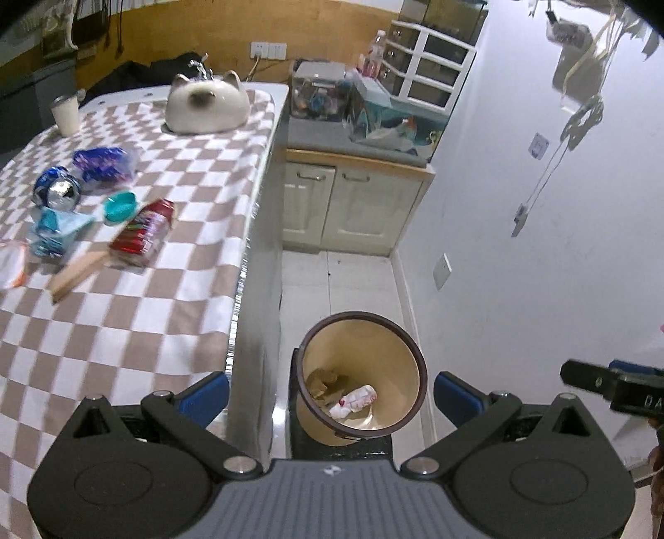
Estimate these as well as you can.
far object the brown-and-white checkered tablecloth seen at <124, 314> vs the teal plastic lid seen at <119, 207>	the teal plastic lid
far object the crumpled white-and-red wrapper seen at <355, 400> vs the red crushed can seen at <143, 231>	the crumpled white-and-red wrapper
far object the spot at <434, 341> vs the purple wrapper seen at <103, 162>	the spot at <434, 341>
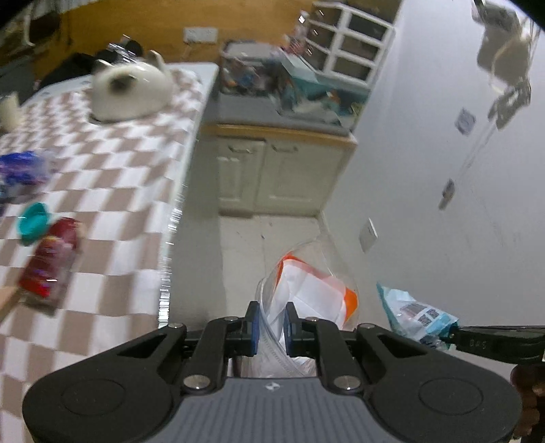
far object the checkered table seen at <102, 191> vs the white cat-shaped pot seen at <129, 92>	the white cat-shaped pot
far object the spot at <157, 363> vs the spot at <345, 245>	the spot at <345, 245>
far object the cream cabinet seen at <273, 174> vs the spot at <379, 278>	the cream cabinet seen at <273, 174>
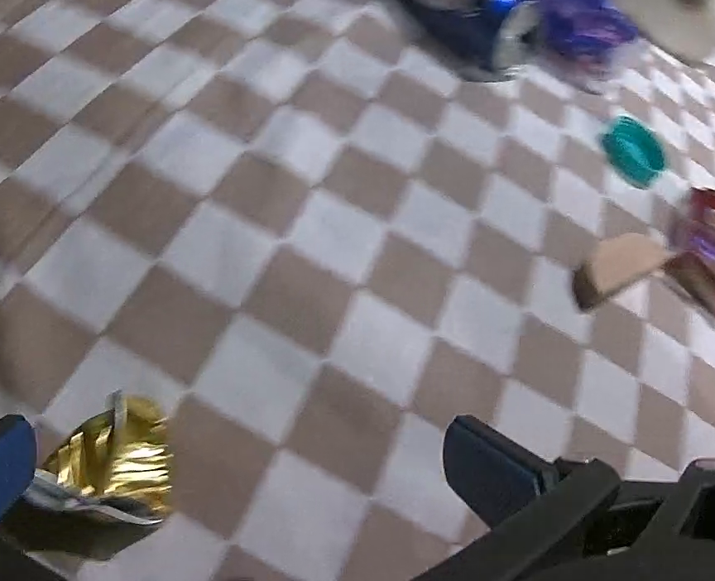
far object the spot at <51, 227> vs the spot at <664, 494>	the spot at <51, 227>
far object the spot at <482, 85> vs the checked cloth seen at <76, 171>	the spot at <482, 85>
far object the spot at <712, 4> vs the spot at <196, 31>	the spot at <712, 4>
